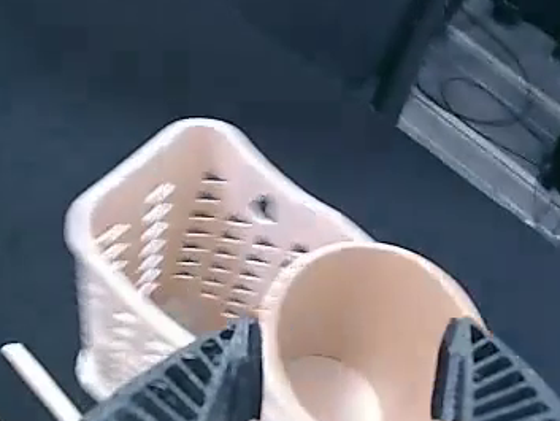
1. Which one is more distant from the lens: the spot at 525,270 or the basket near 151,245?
the spot at 525,270
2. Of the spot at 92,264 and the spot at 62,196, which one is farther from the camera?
the spot at 62,196
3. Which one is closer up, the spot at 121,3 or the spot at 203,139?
the spot at 203,139
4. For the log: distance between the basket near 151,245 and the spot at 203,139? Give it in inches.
roughly 2.4 inches
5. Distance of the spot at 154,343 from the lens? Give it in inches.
roughly 10.1 inches
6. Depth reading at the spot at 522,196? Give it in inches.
roughly 45.4 inches
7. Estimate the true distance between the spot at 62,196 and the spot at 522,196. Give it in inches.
roughly 35.7 inches
